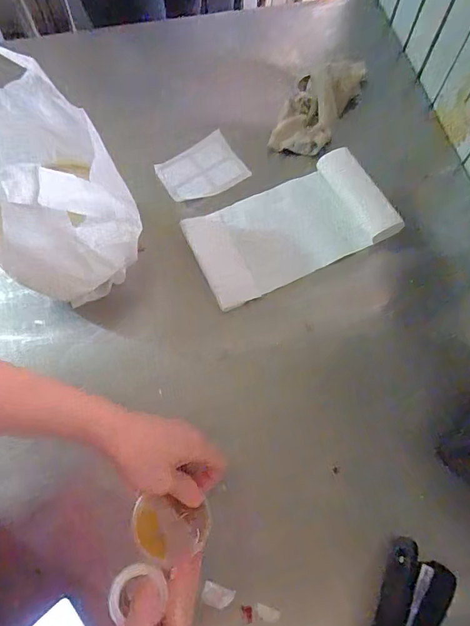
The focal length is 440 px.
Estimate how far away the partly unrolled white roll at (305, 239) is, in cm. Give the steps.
Edge pixels: (201, 270), (380, 189)
Actual size ≈ 26.9 cm
Apparent size = √((380 - 201)² + (270 - 189)²) = 196 px
Distance from the camera = focal length × actual size / apparent size = 440 × 26.9 / 196 = 60.4 cm
